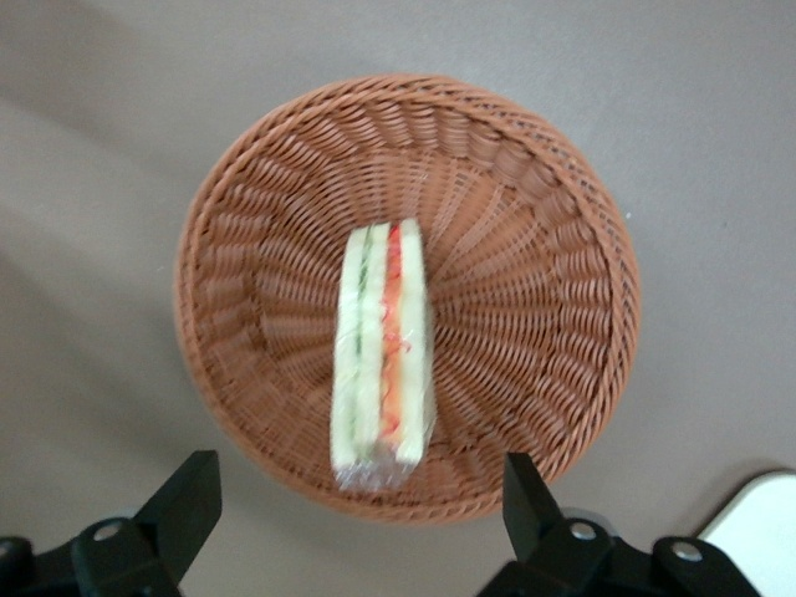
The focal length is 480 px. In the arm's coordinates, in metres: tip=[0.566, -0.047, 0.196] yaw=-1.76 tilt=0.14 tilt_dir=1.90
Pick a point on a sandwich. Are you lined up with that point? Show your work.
Sandwich: at (382, 356)
Where the gripper would land: (402, 354)
Gap right in the picture ~ -0.011 m
Gap up in the picture ~ -0.002 m
Picture right, in the arm's axes = (cos(yaw), sin(yaw)) = (cos(-1.76), sin(-1.76)) = (-0.188, -0.982)
Picture up, in the arm's axes = (-sin(yaw), cos(yaw)) = (0.982, -0.188)
Move = gap right * picture right + gap up * picture up = -0.011 * (-0.188, -0.982) + (-0.002) * (0.982, -0.188) = (0.000, 0.011) m
New position = tip + move = (0.566, -0.047) + (0.000, 0.011) = (0.566, -0.036) m
Distance to move = sqrt(0.000**2 + 0.011**2) = 0.011 m
Lined up (within 0.02 m)? 0.011 < 0.02, so yes
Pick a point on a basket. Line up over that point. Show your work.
Basket: at (524, 287)
Where the gripper would land: (402, 354)
Gap right in the picture ~ 0.074 m
Gap up in the picture ~ 0.022 m
Picture right, in the arm's axes = (cos(yaw), sin(yaw)) = (cos(-1.76), sin(-1.76)) = (-0.188, -0.982)
Picture up, in the arm's axes = (-sin(yaw), cos(yaw)) = (0.982, -0.188)
Move = gap right * picture right + gap up * picture up = 0.074 * (-0.188, -0.982) + 0.022 * (0.982, -0.188) = (0.008, -0.077) m
New position = tip + move = (0.566, -0.047) + (0.008, -0.077) = (0.574, -0.124) m
Distance to move = sqrt(0.008**2 + (-0.077)**2) = 0.077 m
Lined up to begin with (within 0.02 m)? 0.077 >= 0.02, so no
